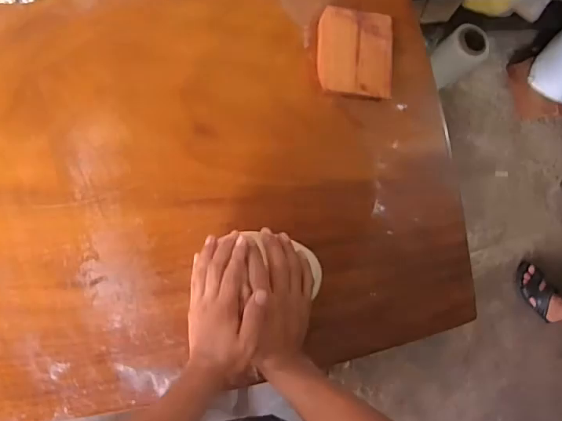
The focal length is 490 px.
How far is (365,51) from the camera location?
0.67 metres

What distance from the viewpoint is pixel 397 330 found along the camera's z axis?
698mm

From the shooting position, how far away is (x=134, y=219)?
0.63 meters

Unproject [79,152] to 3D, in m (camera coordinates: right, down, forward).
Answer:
(-0.277, -0.082, 0.624)

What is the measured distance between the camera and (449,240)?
70.5cm

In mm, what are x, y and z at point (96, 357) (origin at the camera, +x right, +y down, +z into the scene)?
(-253, 206, 615)

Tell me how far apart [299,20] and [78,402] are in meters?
0.64

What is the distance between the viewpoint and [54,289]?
60.8cm

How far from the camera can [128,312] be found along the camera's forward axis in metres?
0.63

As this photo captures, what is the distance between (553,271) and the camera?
1590 millimetres

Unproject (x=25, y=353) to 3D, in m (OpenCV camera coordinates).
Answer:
(-0.359, 0.205, 0.597)

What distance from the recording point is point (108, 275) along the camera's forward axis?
2.029ft

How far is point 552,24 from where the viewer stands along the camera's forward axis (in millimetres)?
1470
